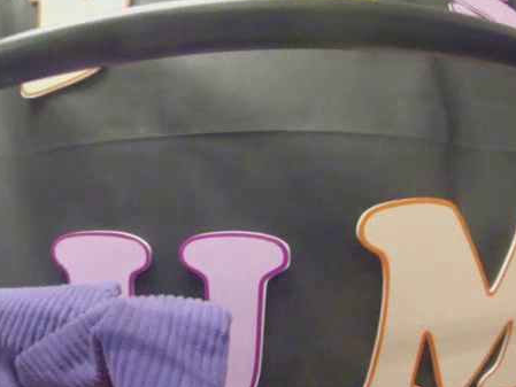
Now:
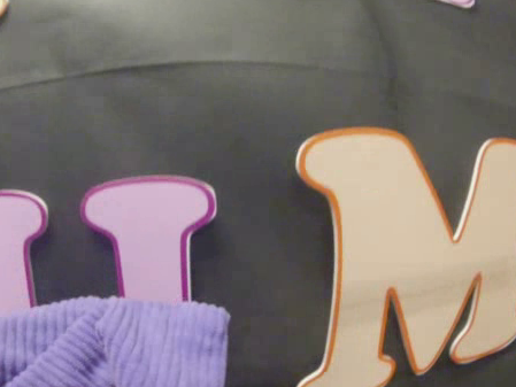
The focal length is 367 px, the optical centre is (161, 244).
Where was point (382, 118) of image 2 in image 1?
[436, 182]
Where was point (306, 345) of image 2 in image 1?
[352, 375]
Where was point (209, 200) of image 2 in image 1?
[284, 253]
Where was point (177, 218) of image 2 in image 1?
[257, 267]
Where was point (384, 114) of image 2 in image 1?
[439, 177]
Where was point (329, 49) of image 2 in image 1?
[395, 116]
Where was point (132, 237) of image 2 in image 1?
[220, 280]
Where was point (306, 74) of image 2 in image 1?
[373, 141]
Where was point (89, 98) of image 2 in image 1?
[188, 157]
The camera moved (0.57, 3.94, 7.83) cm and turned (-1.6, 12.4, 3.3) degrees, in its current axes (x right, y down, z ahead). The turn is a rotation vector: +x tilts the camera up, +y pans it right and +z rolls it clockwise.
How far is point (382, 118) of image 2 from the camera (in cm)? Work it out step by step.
Same point in image 1: (436, 182)
Lens distortion: too large to triangulate
Depth by eye ≈ 30.0 cm
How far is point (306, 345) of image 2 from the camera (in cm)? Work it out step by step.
Same point in image 1: (352, 375)
Lens distortion: too large to triangulate
Depth by eye ≈ 31.7 cm
